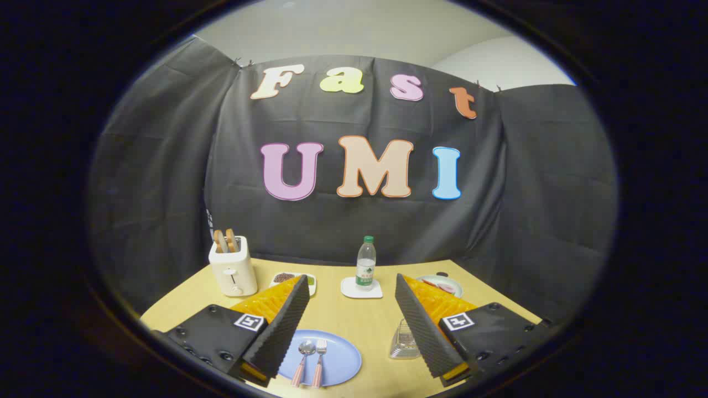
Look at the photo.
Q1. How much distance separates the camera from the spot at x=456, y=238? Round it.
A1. 86 cm

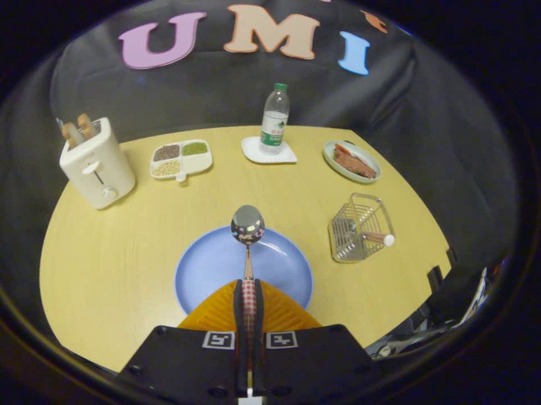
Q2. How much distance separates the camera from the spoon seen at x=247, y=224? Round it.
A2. 19 cm

